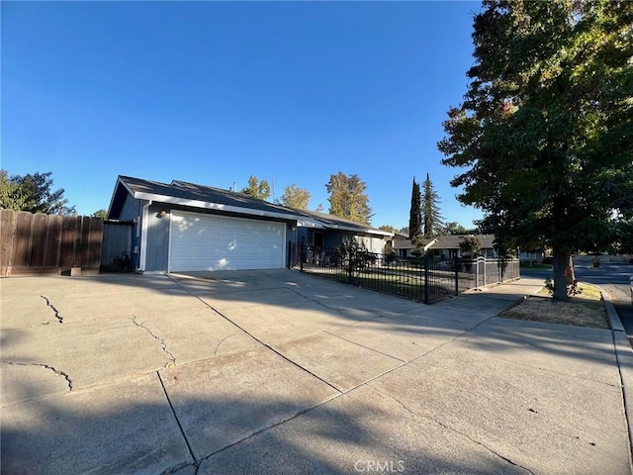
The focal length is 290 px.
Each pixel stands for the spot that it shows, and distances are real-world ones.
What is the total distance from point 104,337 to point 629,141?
11.1m

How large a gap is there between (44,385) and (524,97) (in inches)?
484

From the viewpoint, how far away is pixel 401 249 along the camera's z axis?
148 ft

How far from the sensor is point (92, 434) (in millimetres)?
2094

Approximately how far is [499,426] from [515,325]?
426 centimetres

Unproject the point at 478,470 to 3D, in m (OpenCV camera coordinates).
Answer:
(1.08, 1.56, 1.94)

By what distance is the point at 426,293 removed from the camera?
7742 millimetres

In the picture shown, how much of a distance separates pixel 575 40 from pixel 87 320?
38.8 ft

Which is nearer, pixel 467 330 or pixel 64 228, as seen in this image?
pixel 467 330

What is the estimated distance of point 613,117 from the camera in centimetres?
727

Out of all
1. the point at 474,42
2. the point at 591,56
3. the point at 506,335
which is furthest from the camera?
the point at 474,42

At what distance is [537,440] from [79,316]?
6.02m

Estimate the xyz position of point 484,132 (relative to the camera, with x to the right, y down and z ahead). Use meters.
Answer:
(5.07, -3.18, 8.72)

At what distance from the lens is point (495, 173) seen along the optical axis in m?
9.66

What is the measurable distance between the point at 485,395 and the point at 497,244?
741cm

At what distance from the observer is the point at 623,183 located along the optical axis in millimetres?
6180

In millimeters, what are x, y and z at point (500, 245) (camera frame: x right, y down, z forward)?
(5780, 263, 9039)

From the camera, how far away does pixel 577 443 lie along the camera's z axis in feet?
7.41

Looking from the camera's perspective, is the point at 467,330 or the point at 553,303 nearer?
the point at 467,330

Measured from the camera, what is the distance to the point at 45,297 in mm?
5703

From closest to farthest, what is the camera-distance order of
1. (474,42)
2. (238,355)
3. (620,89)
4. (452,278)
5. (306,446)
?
(306,446)
(238,355)
(620,89)
(474,42)
(452,278)

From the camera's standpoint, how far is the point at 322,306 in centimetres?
661

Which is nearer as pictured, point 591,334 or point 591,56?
point 591,334
